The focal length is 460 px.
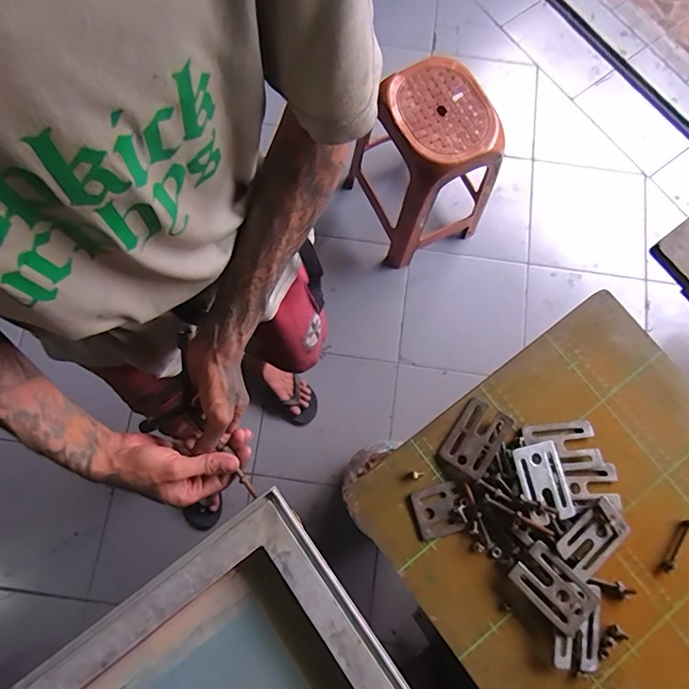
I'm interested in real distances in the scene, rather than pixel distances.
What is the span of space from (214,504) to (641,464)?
1.090 m

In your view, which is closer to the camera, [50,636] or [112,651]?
[112,651]

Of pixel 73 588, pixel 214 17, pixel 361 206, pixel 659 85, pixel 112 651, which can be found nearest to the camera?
pixel 214 17

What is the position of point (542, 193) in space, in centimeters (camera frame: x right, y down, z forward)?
(66.9, -51.0, 156.6)

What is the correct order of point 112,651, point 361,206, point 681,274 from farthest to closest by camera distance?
1. point 361,206
2. point 681,274
3. point 112,651

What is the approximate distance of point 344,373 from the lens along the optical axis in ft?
4.652

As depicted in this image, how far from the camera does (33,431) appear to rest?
0.420 m

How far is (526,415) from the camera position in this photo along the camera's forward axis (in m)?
0.521

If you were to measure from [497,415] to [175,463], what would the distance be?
34.7cm

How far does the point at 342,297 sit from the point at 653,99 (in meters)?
1.254

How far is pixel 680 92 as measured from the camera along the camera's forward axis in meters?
1.574

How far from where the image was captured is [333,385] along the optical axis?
4.603ft

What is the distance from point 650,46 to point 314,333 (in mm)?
1747

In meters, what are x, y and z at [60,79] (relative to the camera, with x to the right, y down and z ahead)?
(-0.125, -0.116, 0.200)

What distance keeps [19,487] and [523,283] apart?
1.645m

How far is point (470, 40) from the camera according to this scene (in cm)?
165.3

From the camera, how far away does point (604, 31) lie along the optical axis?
1.664m

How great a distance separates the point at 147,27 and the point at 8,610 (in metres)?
1.668

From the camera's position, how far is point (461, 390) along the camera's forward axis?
1.423m

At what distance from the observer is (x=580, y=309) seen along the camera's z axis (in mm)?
551

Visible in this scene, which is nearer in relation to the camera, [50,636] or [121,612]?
[121,612]

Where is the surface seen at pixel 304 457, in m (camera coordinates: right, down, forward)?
(-0.116, 0.330, 1.351)
